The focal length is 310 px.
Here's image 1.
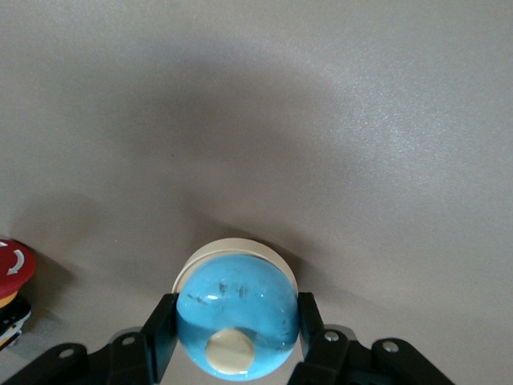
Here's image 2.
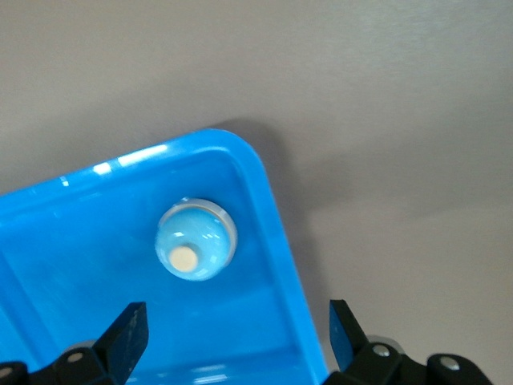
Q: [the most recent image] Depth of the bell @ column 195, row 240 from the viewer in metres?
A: 0.225 m
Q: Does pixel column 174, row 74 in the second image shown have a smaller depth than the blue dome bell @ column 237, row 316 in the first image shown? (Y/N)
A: N
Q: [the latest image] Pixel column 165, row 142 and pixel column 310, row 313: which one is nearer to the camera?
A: pixel column 165, row 142
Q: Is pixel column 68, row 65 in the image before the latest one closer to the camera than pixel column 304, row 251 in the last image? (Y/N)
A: Y
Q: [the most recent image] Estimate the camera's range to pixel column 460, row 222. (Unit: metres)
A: 0.235 m
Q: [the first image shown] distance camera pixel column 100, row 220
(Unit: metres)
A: 0.168 m
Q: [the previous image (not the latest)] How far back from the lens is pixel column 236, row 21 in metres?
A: 0.137 m
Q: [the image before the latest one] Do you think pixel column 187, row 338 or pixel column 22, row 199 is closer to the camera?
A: pixel column 187, row 338
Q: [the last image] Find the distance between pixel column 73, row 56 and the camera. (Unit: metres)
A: 0.231 m
